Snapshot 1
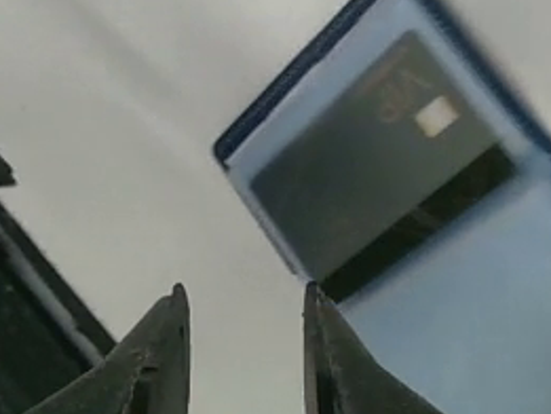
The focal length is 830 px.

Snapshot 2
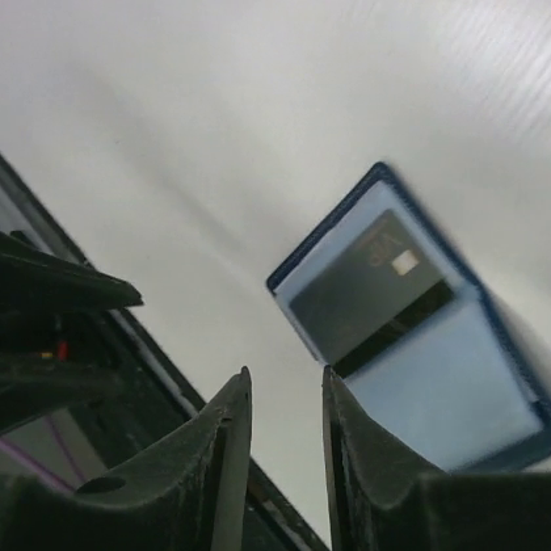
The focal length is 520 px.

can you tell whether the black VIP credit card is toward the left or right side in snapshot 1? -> Right
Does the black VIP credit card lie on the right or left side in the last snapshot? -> Right
